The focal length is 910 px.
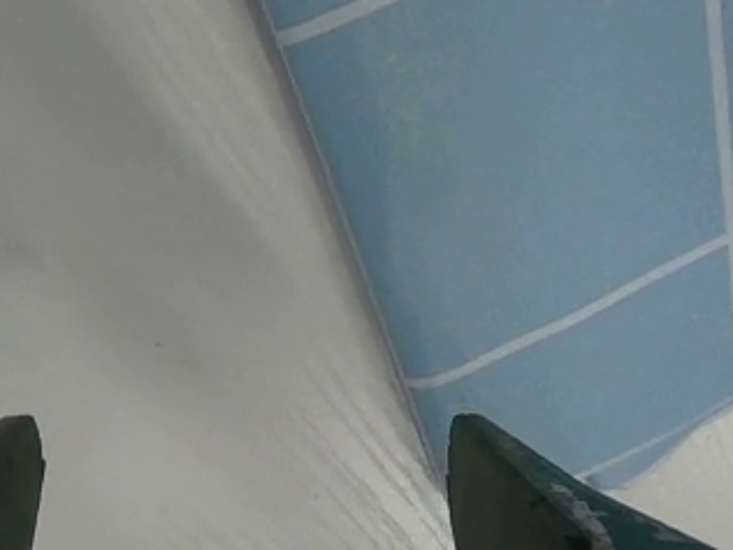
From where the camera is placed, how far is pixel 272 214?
180mm

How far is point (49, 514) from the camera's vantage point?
0.201 meters

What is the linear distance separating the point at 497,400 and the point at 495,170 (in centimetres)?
5.9

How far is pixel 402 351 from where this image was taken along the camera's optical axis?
0.204 metres

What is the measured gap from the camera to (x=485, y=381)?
0.702 ft

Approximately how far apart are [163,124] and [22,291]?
4.4cm

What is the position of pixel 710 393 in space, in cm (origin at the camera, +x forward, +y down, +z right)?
(23.7, 3.0, 8.5)

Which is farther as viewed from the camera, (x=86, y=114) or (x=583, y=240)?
(x=583, y=240)

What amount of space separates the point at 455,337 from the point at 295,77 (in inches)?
2.80

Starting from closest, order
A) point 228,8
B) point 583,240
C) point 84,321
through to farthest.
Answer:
point 228,8
point 84,321
point 583,240

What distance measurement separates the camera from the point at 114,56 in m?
0.157

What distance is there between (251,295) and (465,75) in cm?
6.1

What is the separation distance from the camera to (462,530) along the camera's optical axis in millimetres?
136

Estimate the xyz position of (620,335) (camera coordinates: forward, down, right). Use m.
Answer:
(0.220, 0.014, 0.059)

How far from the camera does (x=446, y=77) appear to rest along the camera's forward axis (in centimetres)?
17.6

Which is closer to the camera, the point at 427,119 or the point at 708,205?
the point at 427,119

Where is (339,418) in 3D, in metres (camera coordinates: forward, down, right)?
(0.210, 0.034, -0.007)

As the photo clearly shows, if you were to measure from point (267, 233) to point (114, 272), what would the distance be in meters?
0.032

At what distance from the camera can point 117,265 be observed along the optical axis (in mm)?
176

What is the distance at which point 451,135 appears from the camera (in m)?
0.182

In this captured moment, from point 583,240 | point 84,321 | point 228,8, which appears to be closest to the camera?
point 228,8

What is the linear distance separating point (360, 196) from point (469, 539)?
75 millimetres

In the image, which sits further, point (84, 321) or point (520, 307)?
point (520, 307)
